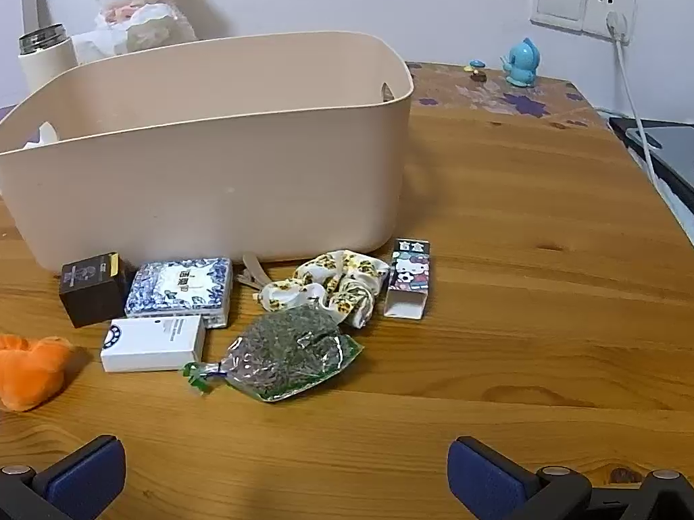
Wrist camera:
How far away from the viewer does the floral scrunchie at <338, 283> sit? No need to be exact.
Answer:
It's roughly 31cm from the lens.
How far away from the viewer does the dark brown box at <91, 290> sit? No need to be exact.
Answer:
It's roughly 31cm from the lens.
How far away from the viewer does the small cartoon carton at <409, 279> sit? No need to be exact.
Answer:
It's roughly 30cm from the lens.
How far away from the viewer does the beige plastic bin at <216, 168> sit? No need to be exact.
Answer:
It's roughly 28cm from the lens.
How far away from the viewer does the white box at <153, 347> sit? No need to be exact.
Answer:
It's roughly 28cm from the lens.
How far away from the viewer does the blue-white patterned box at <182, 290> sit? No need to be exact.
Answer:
It's roughly 31cm from the lens.
